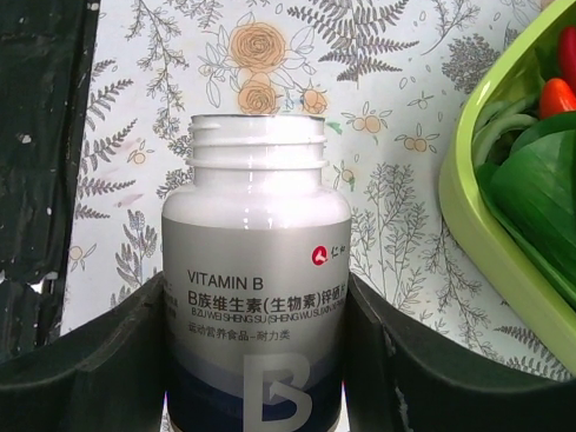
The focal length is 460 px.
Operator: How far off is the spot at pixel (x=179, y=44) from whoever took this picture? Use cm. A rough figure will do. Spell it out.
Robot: thirty-two centimetres
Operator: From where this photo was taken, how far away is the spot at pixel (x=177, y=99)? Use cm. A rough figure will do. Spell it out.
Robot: thirty-one centimetres
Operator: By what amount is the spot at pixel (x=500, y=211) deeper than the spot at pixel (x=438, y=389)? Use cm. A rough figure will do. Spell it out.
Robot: seventeen centimetres
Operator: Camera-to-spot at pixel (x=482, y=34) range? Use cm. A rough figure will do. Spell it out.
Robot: thirty-six centimetres
